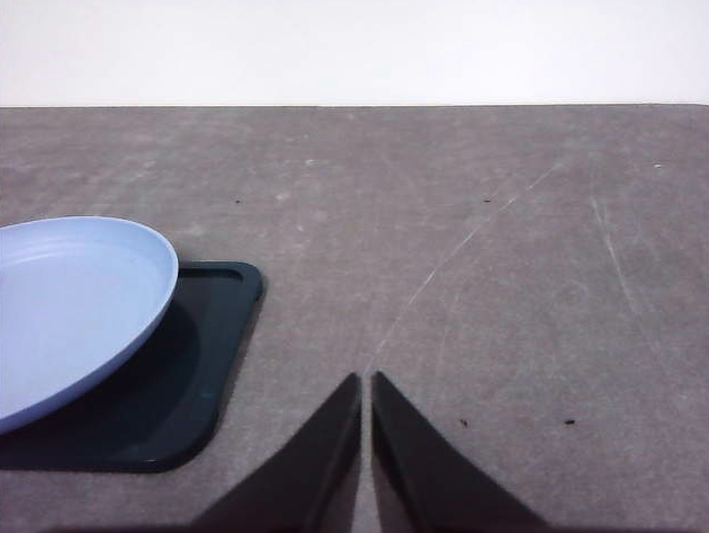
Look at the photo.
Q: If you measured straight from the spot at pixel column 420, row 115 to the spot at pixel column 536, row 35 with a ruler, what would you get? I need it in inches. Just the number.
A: 6.9
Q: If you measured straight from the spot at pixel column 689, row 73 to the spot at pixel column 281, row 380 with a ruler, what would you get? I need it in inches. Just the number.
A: 27.1
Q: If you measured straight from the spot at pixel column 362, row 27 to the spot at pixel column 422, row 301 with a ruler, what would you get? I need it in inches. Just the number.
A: 17.8
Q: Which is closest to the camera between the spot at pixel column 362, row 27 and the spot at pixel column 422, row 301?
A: spot at pixel column 422, row 301
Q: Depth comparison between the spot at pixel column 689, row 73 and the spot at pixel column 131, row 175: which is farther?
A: spot at pixel column 689, row 73
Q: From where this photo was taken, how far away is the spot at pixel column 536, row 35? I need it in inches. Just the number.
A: 25.4
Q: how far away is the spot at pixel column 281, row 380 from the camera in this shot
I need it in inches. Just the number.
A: 11.1
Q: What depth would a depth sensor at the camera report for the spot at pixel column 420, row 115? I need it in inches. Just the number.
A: 26.3
